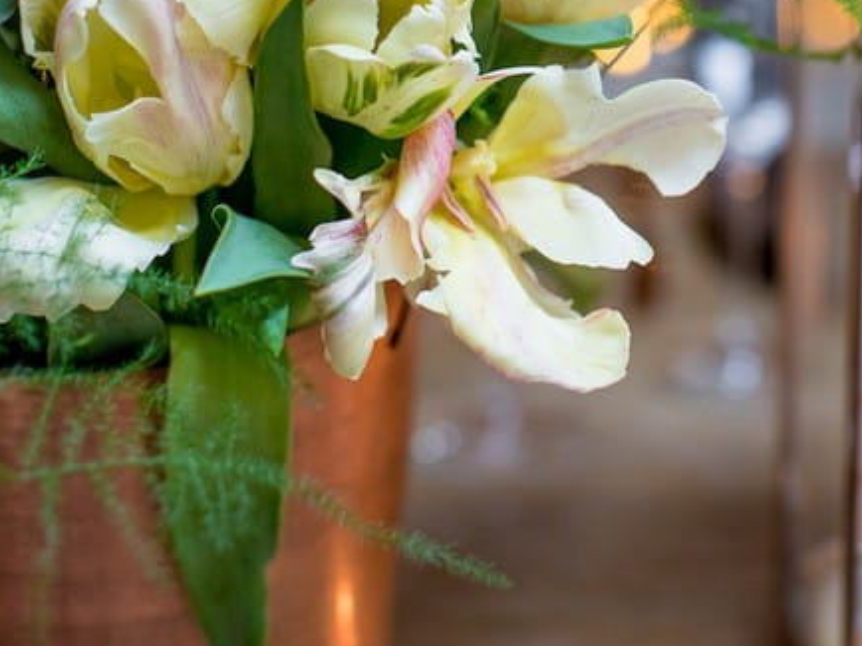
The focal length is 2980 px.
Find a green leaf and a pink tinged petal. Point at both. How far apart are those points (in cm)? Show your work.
Green leaf: pixel (227, 487), depth ~ 67.9 cm
Pink tinged petal: pixel (610, 130), depth ~ 67.1 cm
Gap in the image plane ~ 12.0 cm
Depth gap = 67.9 - 67.1 = 0.8 cm
Distance = sqrt(gap in the image plane**2 + depth gap**2) = sqrt(12.0**2 + 0.8**2) = 12.0 cm
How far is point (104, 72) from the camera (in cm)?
64.8
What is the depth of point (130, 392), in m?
0.668
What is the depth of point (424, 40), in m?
0.636
